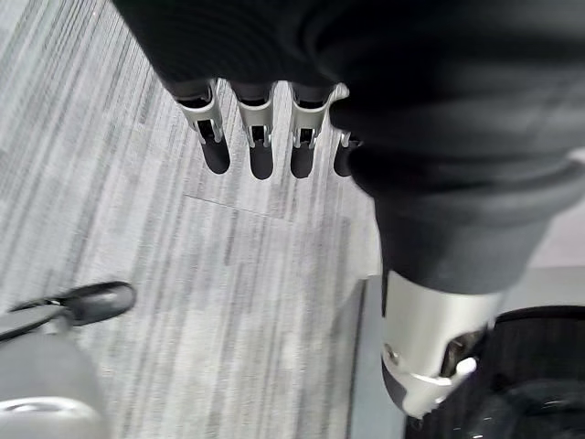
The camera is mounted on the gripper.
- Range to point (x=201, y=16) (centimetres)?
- 6.2 centimetres.
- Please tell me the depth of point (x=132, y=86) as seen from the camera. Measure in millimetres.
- 585 millimetres.
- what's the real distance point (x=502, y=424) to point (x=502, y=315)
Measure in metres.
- 0.145 metres.
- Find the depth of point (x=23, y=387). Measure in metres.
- 0.232 metres.
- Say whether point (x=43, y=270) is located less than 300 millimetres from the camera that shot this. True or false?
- False.
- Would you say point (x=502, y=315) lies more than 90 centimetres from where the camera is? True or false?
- False.
